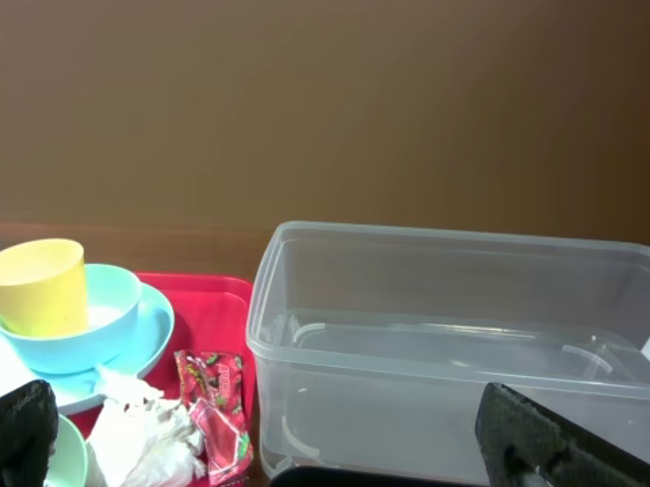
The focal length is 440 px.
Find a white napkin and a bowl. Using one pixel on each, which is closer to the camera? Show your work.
White napkin: pixel (145, 441), depth ≈ 27.1 cm
Bowl: pixel (71, 353), depth ≈ 33.0 cm
Depths: 27.1 < 33.0
Answer: white napkin
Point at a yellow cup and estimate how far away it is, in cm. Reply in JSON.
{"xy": [31, 275], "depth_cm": 33.1}
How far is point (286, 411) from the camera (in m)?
0.246
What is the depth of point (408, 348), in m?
0.378
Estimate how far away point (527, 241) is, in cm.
35.4
